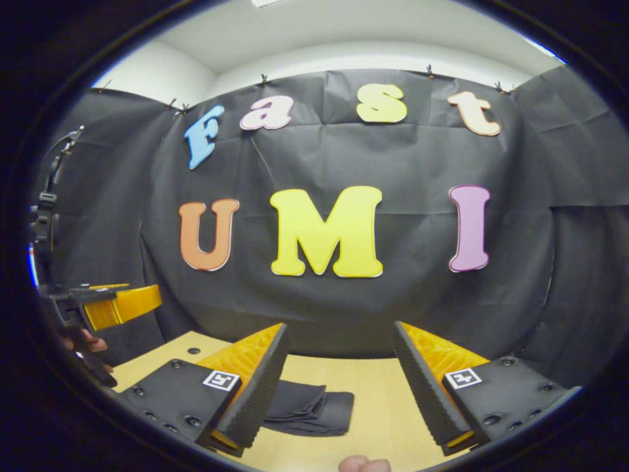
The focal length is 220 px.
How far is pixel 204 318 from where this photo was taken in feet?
2.40

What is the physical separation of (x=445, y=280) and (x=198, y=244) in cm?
89.4

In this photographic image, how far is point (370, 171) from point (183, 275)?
0.87m

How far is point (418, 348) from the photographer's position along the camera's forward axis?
0.309ft

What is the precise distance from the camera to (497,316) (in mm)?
489

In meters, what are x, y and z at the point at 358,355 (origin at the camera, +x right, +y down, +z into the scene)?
(0.140, 0.474, 0.614)

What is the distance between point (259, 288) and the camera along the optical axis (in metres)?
0.68

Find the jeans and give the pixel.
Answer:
(312, 408)

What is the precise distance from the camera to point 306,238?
655mm

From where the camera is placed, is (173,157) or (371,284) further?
(173,157)

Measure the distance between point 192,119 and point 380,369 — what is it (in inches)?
60.77

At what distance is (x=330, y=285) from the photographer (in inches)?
24.52

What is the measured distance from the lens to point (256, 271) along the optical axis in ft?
2.25

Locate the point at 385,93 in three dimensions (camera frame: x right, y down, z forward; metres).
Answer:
(0.279, -0.706, 0.672)

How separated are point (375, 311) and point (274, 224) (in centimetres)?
44.9

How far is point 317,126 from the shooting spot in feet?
2.31

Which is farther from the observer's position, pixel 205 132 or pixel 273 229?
pixel 205 132
